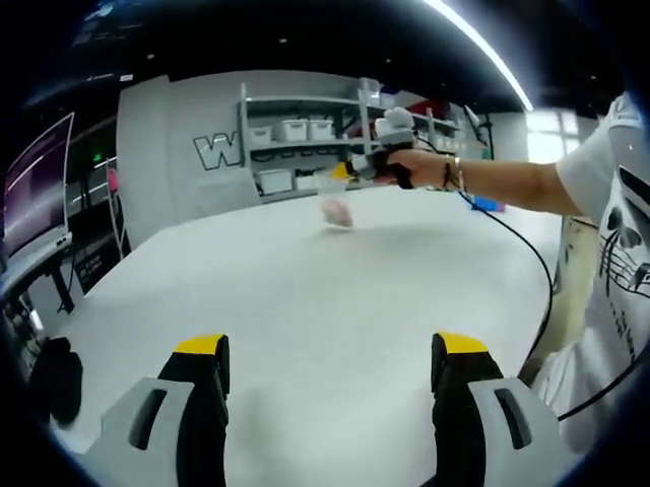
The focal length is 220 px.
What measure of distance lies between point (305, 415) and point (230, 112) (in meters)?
3.152

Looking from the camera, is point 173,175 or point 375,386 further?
point 173,175

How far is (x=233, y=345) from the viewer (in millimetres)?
160

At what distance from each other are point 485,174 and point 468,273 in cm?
16.9

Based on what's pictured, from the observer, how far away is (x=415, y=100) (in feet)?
12.277

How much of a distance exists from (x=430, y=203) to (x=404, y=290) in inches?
24.19

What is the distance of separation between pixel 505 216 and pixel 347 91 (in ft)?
11.950

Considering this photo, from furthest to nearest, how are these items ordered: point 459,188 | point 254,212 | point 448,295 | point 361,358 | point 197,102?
1. point 197,102
2. point 254,212
3. point 459,188
4. point 448,295
5. point 361,358

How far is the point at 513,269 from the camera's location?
0.702 ft

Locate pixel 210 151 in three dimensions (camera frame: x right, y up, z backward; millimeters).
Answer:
(-1518, 1181, -2285)

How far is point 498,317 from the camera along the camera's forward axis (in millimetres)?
145

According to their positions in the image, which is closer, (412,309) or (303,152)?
(412,309)

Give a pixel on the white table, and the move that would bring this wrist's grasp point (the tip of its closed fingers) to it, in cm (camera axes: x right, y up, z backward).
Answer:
(305, 294), offset (-2.4, -0.7, -11.3)

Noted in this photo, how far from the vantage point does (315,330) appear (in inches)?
6.97

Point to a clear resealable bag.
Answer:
[334, 198]

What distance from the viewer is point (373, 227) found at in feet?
1.552

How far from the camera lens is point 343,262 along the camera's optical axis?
1.021 feet

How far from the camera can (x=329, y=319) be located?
191 millimetres

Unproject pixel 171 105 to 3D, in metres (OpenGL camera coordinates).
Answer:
(-2.058, 1.808, -1.785)
